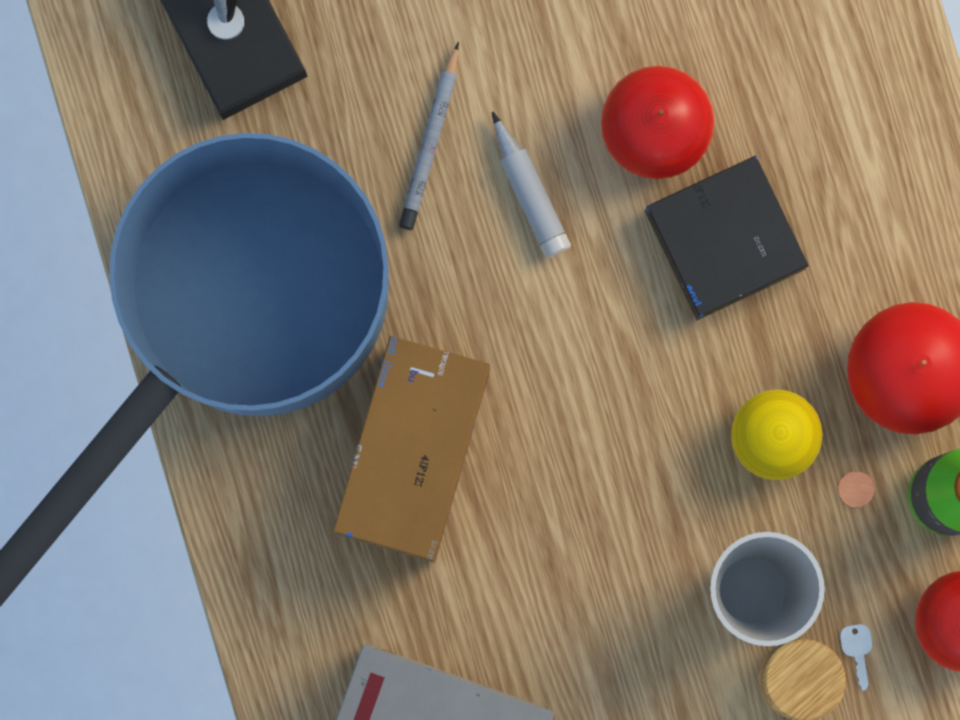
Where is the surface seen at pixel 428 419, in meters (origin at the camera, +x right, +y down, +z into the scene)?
(-0.032, 0.036, 1.925)

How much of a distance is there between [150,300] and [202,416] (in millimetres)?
81

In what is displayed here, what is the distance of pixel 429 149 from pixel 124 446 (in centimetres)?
28.2

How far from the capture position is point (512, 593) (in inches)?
78.30

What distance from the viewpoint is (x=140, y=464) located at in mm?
2858

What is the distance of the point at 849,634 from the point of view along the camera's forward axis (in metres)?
1.983

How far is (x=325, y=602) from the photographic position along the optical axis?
1988 mm

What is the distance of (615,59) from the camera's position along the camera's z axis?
79.40 inches

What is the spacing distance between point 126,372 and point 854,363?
1072 mm

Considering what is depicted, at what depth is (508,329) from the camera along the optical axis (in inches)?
78.84

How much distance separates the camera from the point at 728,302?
1.976 m

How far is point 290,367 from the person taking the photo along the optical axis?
199.7cm

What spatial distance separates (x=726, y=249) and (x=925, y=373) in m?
0.151

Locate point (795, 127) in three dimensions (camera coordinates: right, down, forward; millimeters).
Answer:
(202, -149, 2013)
